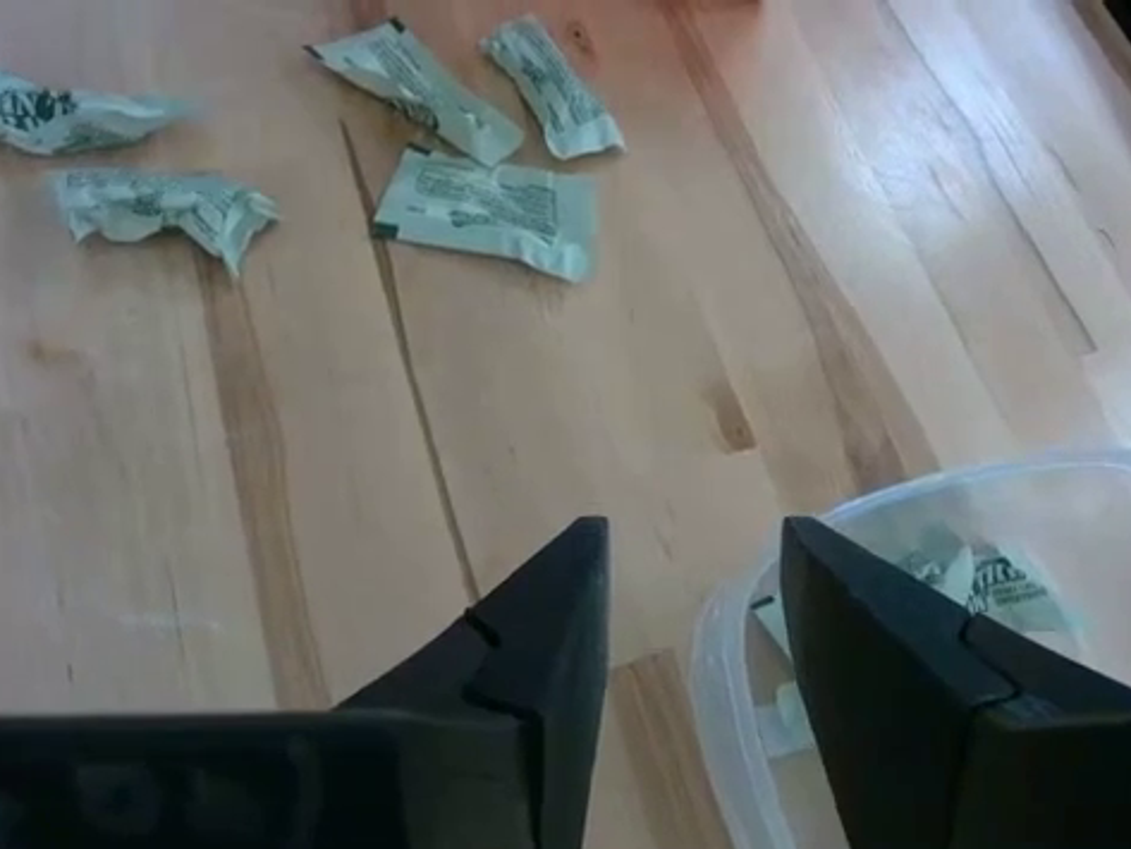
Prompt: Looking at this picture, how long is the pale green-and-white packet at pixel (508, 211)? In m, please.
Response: 0.058 m

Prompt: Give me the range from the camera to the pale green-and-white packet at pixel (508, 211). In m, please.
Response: 0.220 m

